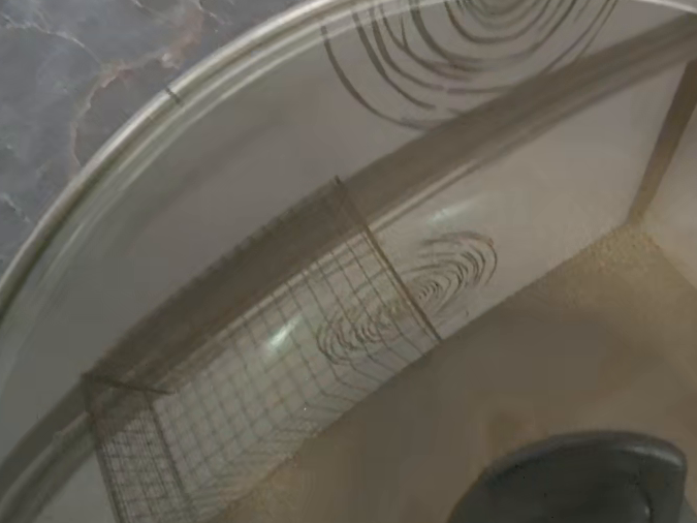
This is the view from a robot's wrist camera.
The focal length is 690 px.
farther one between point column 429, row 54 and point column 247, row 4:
point column 247, row 4
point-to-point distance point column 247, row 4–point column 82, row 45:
3 inches
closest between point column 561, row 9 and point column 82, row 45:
point column 561, row 9
